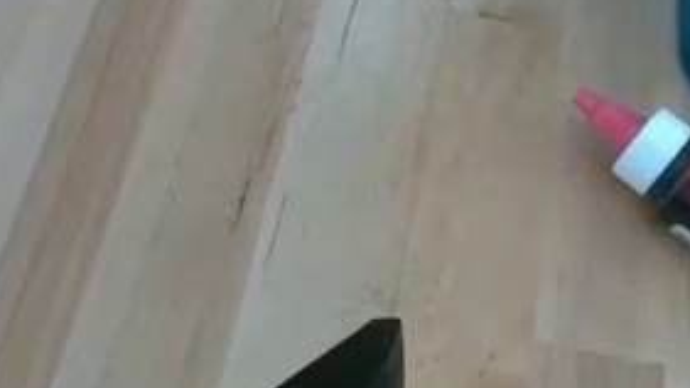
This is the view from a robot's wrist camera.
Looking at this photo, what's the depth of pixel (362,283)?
Maybe 25.1 centimetres.
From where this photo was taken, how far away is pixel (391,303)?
Its depth is about 24.8 centimetres.
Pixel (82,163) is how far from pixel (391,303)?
That's roughly 10.5 centimetres.
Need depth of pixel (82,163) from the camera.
26.6 centimetres.
